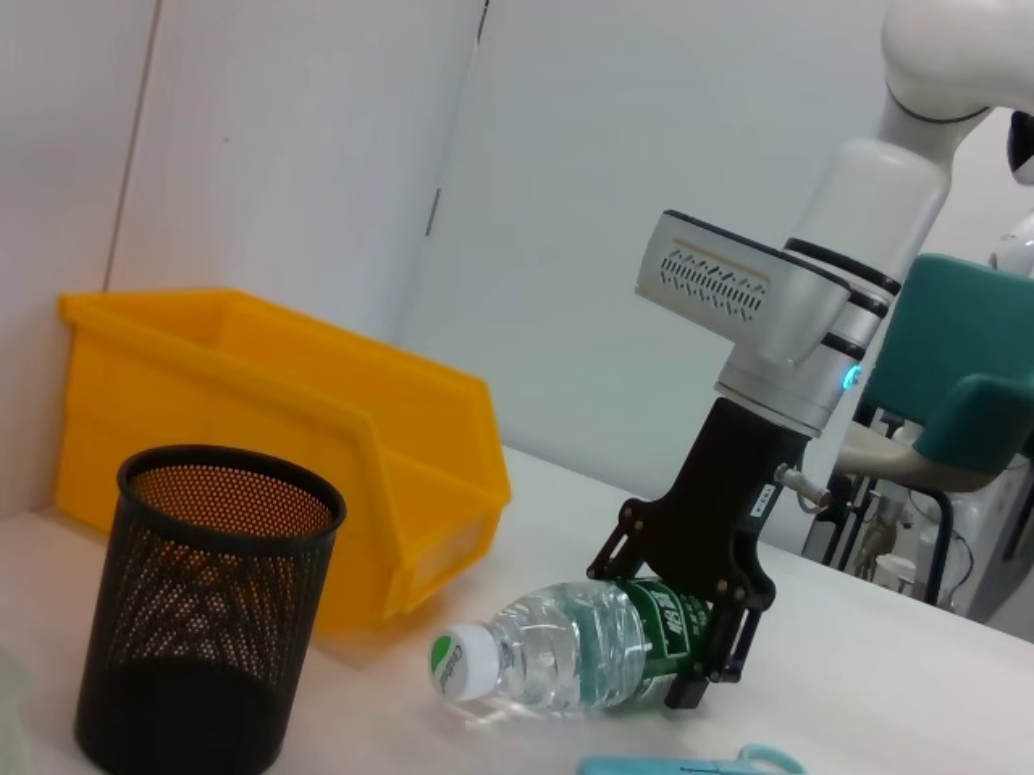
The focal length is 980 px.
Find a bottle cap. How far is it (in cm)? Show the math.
Location: (464, 653)
Opposite edges: (461, 625), (467, 699)
Size in the image = √((467 − 461)² + (699 − 625)²) = 74 px
Real size ≈ 3.1 cm
Distance from the camera = focal length × real size / size in the image = 980 × 3.1 / 74 = 41.1 cm
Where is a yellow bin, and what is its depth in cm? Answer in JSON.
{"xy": [181, 367], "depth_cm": 47.4}
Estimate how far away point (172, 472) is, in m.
0.385
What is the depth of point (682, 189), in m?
0.825
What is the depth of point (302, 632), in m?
0.368
